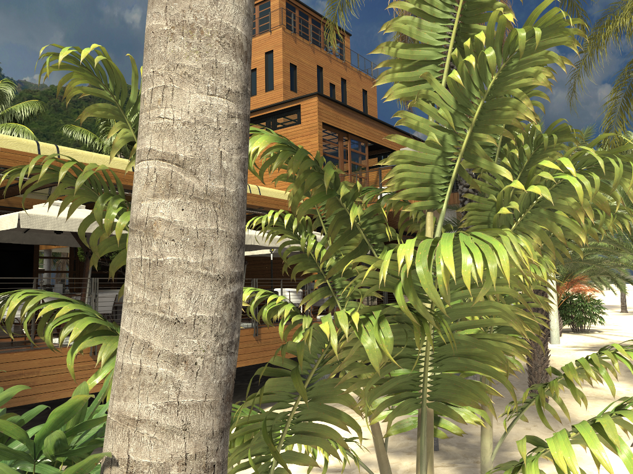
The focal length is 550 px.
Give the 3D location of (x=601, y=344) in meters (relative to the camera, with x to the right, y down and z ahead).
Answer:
(12.03, 4.96, 23.11)

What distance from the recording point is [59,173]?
310 cm

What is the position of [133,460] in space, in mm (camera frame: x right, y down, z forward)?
(-560, 716, 1673)

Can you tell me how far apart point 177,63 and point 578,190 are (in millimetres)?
2310

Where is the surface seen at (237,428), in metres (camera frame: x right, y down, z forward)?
(-0.64, 1.64, 4.43)

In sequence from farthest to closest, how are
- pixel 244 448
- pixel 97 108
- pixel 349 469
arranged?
pixel 349 469 → pixel 97 108 → pixel 244 448

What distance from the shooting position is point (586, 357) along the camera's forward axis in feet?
15.4

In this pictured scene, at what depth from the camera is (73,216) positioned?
320 inches

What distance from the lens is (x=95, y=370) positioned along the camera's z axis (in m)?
8.18

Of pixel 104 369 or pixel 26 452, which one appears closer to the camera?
pixel 26 452

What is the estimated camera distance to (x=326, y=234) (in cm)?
523

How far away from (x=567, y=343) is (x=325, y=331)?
24089mm

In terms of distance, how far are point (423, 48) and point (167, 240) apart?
2.45 metres

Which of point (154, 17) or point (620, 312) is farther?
point (620, 312)

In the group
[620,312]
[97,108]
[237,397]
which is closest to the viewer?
[97,108]

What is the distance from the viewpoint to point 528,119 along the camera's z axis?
359 cm

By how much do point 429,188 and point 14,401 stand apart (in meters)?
6.55

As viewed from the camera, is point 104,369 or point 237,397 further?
point 237,397

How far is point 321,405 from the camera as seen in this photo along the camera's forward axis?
3164 mm

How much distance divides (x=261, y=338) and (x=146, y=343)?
9595 mm

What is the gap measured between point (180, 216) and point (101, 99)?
41814mm

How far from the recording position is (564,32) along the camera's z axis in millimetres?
3119

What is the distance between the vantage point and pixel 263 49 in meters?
30.7
